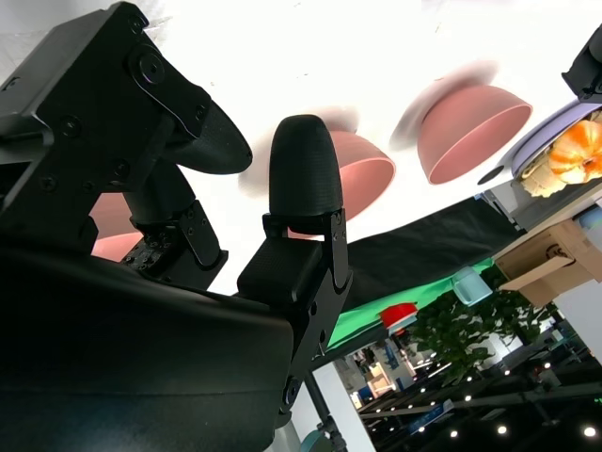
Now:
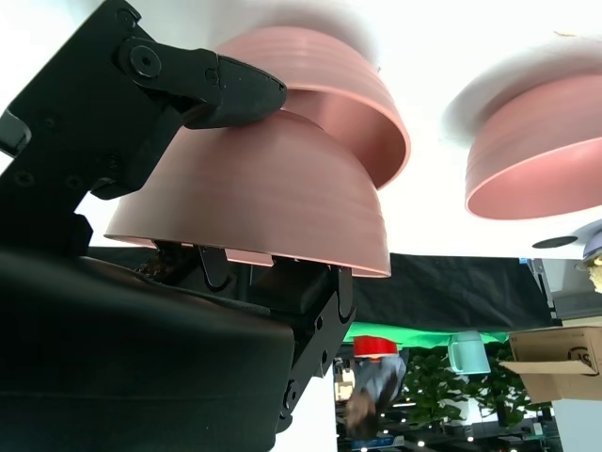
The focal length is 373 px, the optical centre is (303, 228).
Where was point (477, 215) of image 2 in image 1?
[437, 183]
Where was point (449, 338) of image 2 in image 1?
[450, 281]
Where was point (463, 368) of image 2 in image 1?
[471, 299]
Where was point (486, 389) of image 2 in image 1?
[499, 320]
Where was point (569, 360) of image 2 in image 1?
[549, 259]
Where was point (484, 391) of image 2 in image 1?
[499, 322]
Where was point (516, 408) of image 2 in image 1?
[531, 323]
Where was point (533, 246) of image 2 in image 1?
[478, 183]
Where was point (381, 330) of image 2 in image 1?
[398, 297]
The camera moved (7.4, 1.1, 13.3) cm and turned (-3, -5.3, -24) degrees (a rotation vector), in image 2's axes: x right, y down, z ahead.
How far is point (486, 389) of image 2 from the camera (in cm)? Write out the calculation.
Same point in image 1: (499, 320)
Lens distortion: small
With the camera's turn undone = (499, 320) rotated by (3, 5.3, 24) degrees = (487, 385)
Parallax in y = 385 - 389 = -4 px, too small to triangulate
Depth by eye ≈ 347.9 cm
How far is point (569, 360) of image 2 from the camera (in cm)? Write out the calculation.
Same point in image 1: (549, 259)
Lens distortion: small
With the camera's turn undone = (549, 259) rotated by (3, 5.3, 24) degrees = (565, 351)
Parallax in y = 351 - 360 = -9 px, too small to triangulate
Depth by eye ≈ 149.7 cm
